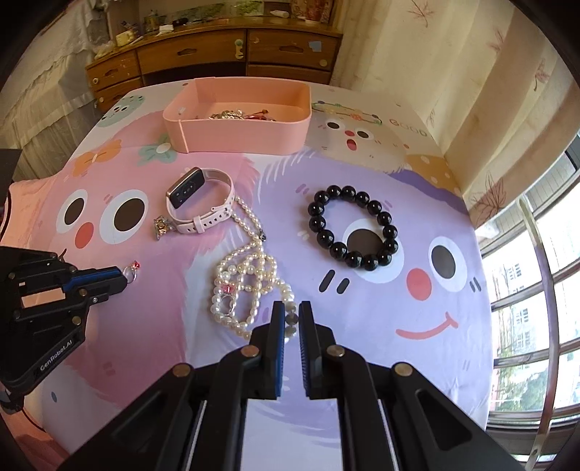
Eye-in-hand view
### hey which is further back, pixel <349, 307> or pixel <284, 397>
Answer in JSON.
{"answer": "pixel <349, 307>"}

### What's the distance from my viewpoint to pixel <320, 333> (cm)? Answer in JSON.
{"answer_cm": 8.5}

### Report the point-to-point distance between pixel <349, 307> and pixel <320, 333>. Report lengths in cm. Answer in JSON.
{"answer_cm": 9.8}

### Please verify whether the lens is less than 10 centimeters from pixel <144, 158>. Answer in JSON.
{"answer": false}

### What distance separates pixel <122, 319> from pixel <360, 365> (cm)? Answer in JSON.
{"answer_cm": 19.1}

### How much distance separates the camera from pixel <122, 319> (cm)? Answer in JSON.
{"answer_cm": 14.6}

